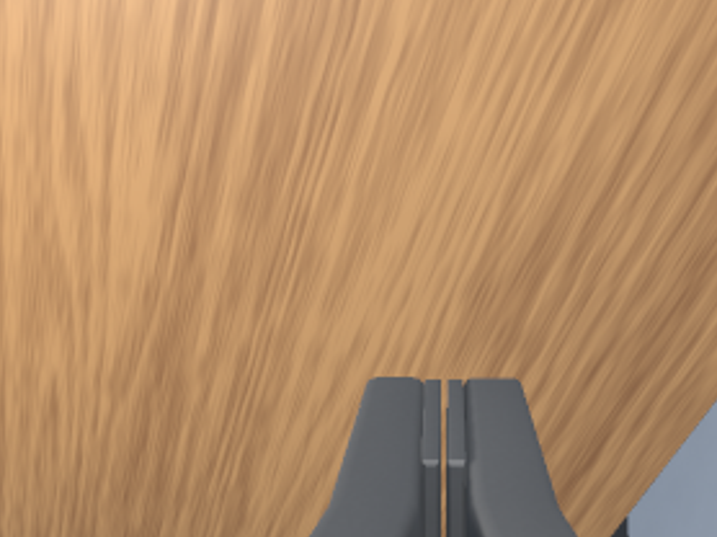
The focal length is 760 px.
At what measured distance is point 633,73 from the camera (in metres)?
0.507

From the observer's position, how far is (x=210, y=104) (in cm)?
60.3

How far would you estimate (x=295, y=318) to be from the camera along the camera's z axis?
69.2 centimetres

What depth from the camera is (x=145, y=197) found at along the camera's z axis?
2.179 feet

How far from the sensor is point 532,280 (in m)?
0.610
